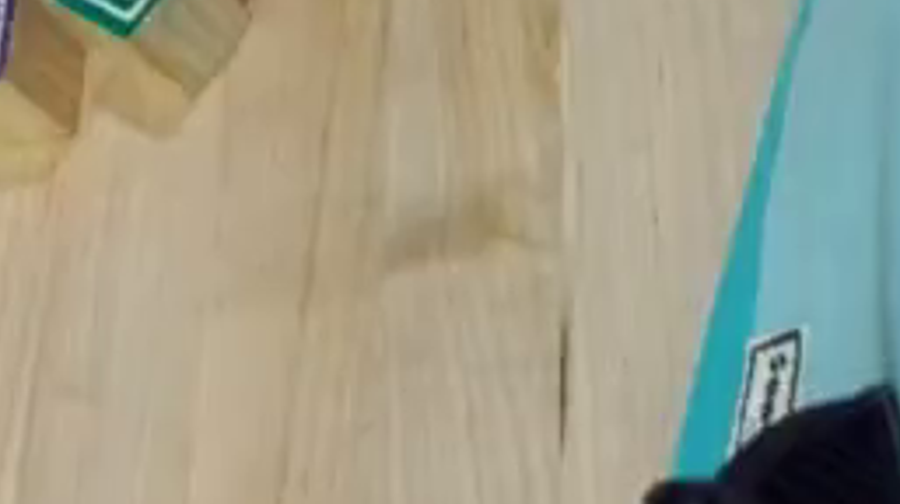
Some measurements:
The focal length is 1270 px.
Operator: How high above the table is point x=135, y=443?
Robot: about 0.000 m
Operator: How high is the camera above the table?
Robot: about 0.272 m
